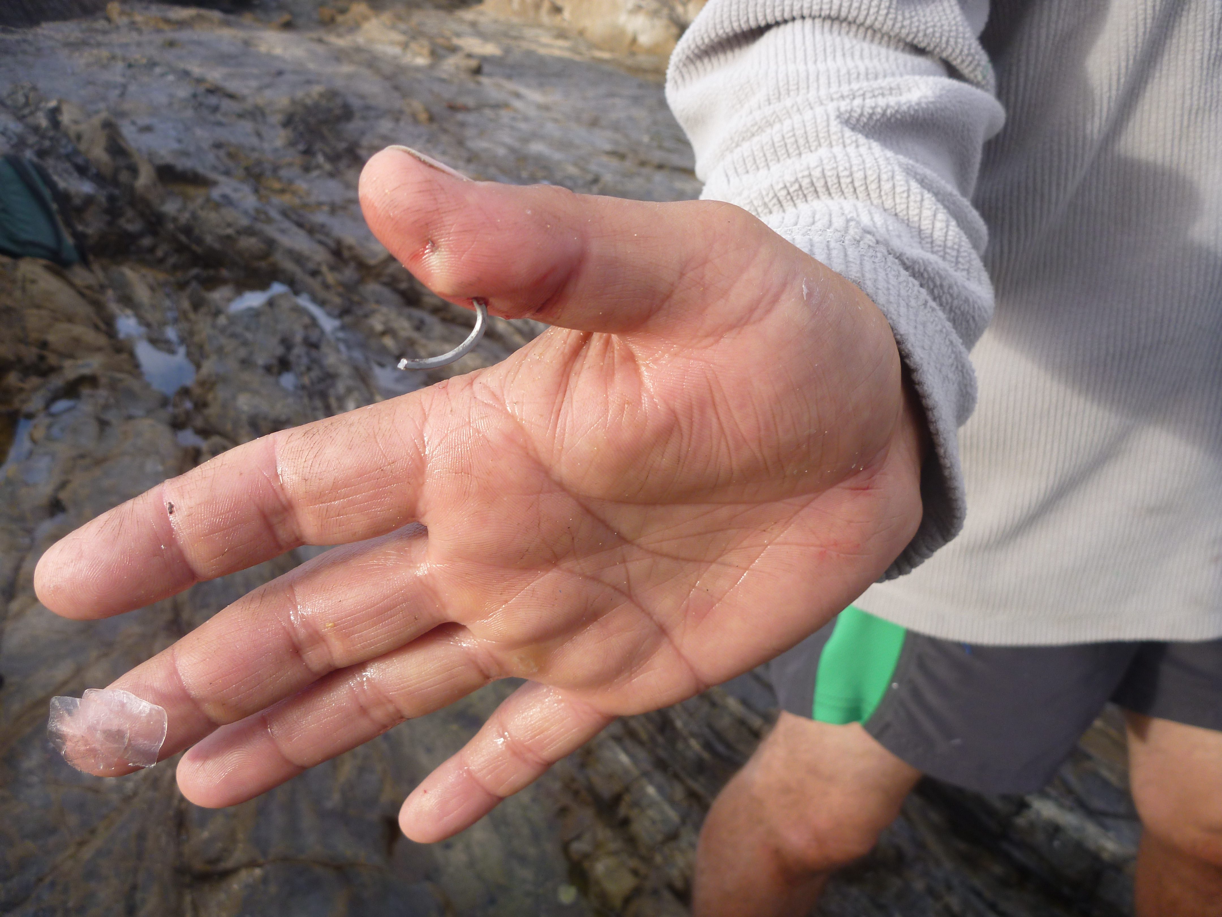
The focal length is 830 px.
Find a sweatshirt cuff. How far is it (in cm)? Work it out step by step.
Location: (924, 369)
Edges: (865, 235), (958, 531)
Size in pixels = √((958 − 865)² + (531 − 235)²) = 310 px
Real size ≈ 7.5 cm
Depth = focal length × real size ÷ size in pixels = 830 × 7.5 ÷ 310 = 20.1 cm
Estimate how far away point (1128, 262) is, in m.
0.27
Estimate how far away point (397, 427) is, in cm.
20.1
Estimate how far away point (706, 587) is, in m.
0.22
